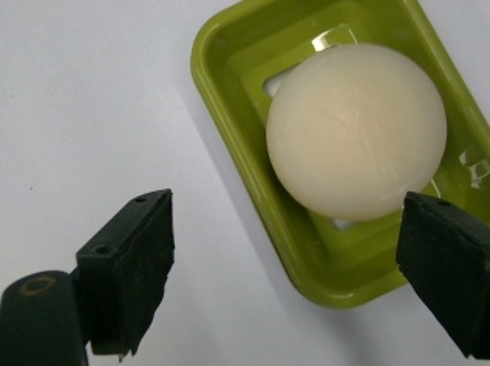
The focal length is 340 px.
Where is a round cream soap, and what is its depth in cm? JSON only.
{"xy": [354, 130], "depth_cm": 11.9}
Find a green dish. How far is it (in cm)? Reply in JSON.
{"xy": [235, 116], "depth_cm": 13.8}
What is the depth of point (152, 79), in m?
0.173
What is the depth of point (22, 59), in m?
0.181
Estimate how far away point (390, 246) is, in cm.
14.4
